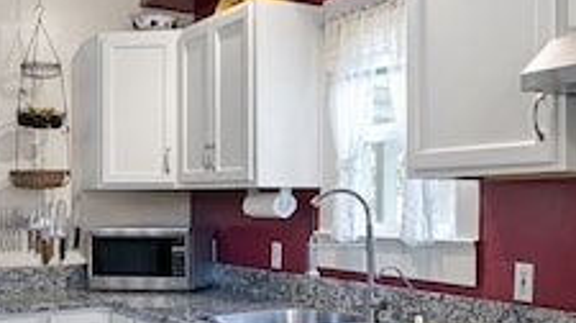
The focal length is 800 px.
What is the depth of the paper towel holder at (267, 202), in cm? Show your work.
Edge pixels: (242, 204), (298, 204)
Real size ~ 23.1 cm
Size in pixels = 298 - 242 = 56 px
Distance = focal length * real size / size in pixels = 800 * 23.1 / 56 = 330.0 cm
